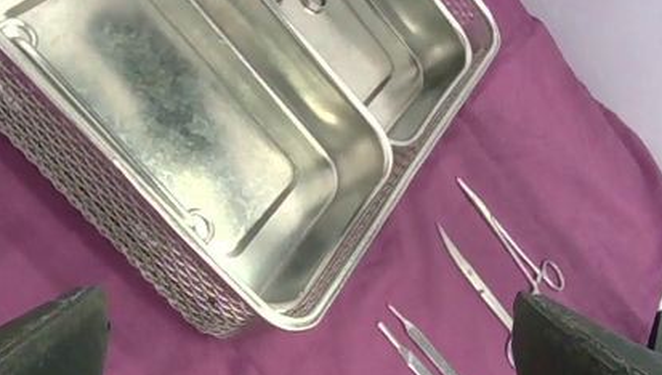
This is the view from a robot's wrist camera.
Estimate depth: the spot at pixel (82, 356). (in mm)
I'd say 131 mm.
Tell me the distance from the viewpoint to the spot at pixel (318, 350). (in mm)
About 405 mm from the camera.
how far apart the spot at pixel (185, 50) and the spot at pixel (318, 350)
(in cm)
19.5 cm or so.
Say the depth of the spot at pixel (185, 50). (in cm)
Roughly 41.7 cm.
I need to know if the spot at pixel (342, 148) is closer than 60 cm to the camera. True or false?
true
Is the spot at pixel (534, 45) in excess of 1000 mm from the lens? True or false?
false
